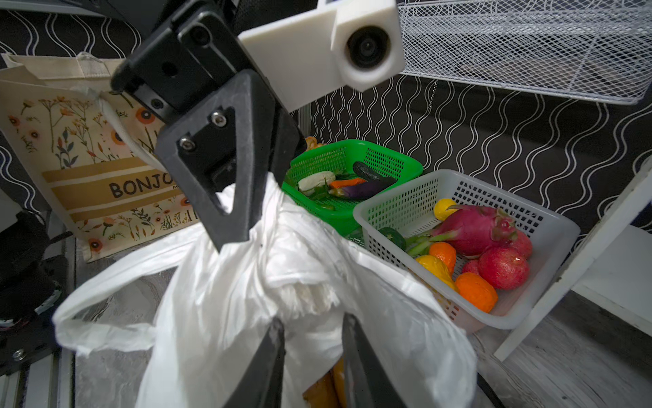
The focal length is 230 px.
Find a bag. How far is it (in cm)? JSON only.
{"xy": [300, 275], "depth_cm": 8.4}
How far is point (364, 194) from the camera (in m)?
0.611
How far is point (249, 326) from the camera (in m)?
0.084
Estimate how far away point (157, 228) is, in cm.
49.4
